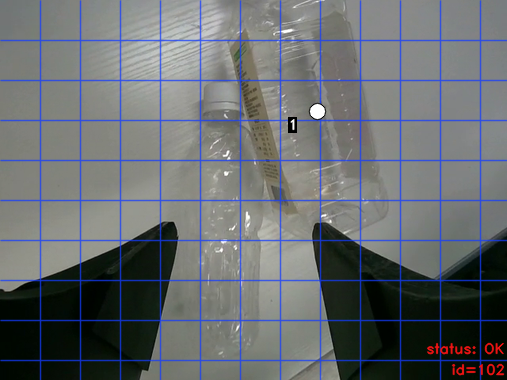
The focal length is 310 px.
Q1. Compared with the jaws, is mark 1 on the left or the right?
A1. Right.

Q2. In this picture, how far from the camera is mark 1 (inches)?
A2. Roughly 9.1 inches.

